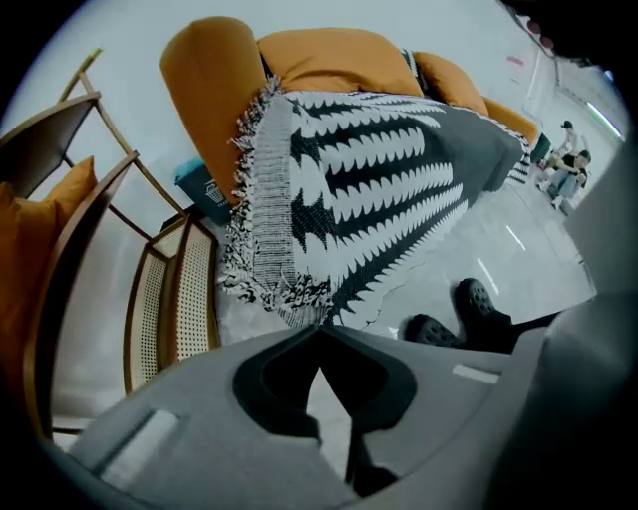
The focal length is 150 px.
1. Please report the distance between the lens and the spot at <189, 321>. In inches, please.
11.3 inches
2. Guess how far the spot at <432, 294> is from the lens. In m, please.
0.351 meters
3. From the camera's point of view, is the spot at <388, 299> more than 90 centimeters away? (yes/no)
no
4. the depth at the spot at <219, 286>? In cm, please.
45.6 centimeters
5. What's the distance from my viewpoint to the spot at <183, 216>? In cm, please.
39.4 centimeters
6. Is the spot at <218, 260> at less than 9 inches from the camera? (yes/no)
no
